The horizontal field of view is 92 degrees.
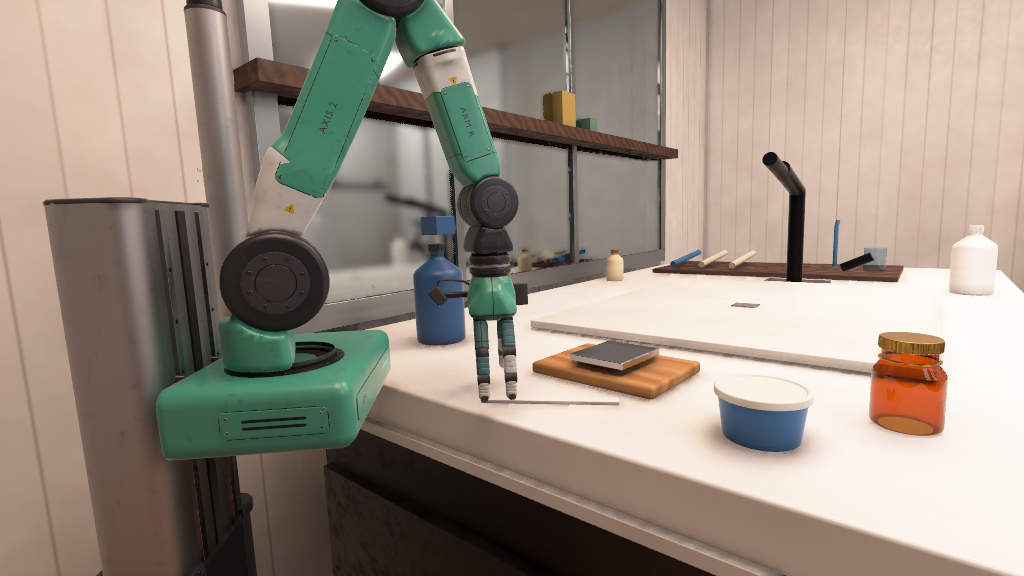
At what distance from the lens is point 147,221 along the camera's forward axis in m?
0.542

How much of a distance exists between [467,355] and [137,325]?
570 mm

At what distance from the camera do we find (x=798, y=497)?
46.3 centimetres

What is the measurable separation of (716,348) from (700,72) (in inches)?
121.71

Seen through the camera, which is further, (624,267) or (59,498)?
(624,267)

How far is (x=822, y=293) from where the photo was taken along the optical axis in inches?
57.20

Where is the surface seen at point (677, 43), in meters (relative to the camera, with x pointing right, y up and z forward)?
(1.029, 1.520, 3.110)

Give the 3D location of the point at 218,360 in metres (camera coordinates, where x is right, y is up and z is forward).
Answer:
(-0.382, -0.094, 0.652)

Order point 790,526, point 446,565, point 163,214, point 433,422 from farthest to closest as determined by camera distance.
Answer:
point 446,565 > point 433,422 > point 163,214 > point 790,526

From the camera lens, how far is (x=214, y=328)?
2.172 feet

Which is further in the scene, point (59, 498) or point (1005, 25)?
point (1005, 25)

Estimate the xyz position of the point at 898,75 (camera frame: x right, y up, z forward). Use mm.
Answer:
(2198, 1209, 2846)

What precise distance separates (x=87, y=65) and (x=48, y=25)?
0.078m

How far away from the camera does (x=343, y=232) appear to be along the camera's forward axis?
138.6 cm

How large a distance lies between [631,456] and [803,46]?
11.495 ft

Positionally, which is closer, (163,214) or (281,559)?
(163,214)

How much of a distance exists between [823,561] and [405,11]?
71.9cm

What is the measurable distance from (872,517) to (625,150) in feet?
7.379

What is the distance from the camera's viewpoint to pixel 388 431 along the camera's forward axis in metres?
0.825

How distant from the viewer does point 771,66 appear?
10.642 ft

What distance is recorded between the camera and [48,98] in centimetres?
93.5

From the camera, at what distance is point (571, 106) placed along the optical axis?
2.118m

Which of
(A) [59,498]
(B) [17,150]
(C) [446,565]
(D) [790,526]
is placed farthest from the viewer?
(A) [59,498]
